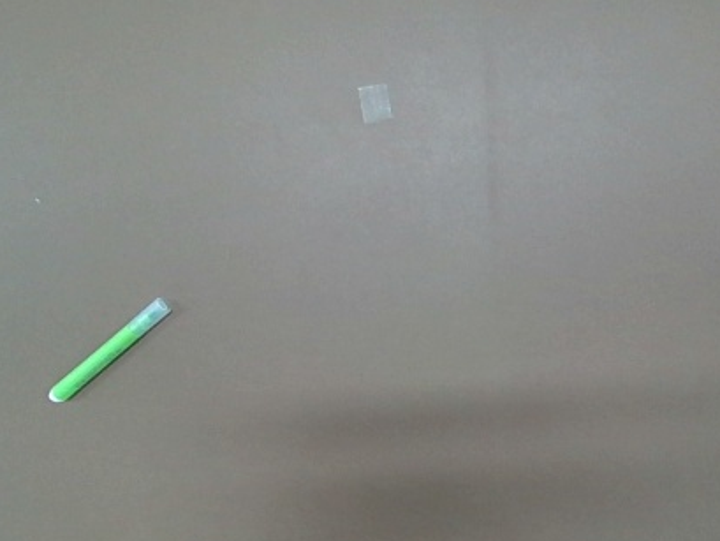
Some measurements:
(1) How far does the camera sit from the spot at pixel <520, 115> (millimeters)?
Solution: Estimated at 562 millimeters.
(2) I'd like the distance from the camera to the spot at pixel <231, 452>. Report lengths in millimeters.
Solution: I'd estimate 610 millimeters.
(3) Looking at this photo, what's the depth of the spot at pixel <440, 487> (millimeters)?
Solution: Looks like 584 millimeters.
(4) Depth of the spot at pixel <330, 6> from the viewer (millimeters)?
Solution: Estimated at 582 millimeters.
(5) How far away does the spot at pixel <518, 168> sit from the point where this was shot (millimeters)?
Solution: 564 millimeters from the camera.
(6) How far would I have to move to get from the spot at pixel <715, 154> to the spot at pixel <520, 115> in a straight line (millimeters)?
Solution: My estimate is 165 millimeters.
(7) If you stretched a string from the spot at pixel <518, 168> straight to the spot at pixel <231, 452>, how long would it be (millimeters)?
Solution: approx 350 millimeters
